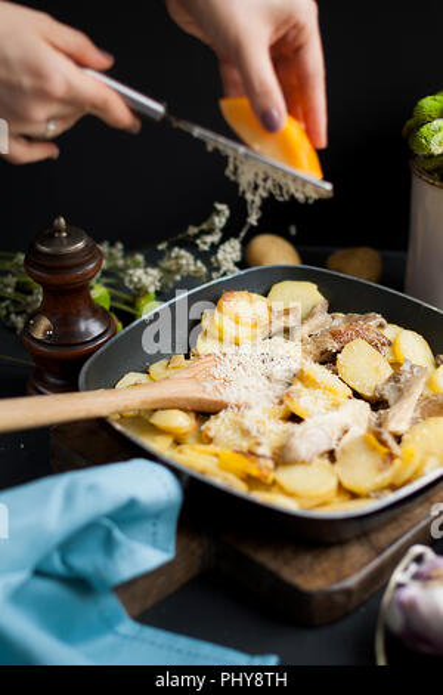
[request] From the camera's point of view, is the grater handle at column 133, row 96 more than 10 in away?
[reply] Yes
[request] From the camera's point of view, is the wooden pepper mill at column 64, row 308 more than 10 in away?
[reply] Yes
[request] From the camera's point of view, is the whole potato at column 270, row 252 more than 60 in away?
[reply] No
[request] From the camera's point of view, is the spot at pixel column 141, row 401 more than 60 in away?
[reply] No
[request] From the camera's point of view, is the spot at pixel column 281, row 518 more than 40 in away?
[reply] No
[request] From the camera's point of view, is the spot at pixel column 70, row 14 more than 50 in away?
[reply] No
